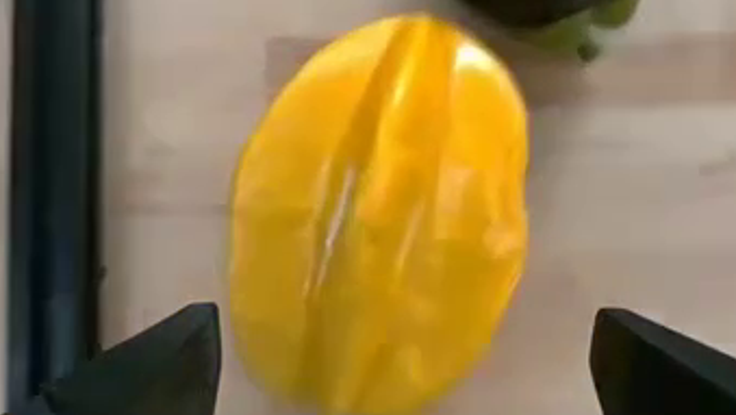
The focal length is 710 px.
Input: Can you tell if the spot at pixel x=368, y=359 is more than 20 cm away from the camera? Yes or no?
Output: no
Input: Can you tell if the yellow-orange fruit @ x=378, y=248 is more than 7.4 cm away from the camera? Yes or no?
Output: yes
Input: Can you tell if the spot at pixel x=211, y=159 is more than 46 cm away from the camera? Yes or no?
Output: no
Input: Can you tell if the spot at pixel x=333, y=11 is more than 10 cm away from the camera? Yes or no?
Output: yes
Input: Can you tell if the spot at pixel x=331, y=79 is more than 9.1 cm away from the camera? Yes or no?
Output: yes
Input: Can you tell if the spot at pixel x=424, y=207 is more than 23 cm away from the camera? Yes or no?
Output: no
